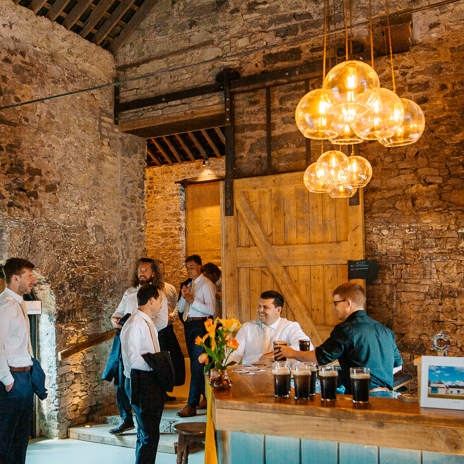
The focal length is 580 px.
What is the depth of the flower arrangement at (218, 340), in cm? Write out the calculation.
Edge pixels: (218, 318), (219, 369)
Actual size ≈ 32.0 cm
Apparent size = √((219 − 218)² + (369 − 318)²) = 51 px
Depth = focal length × actual size / apparent size = 580 × 32.0 / 51 = 363.9 cm
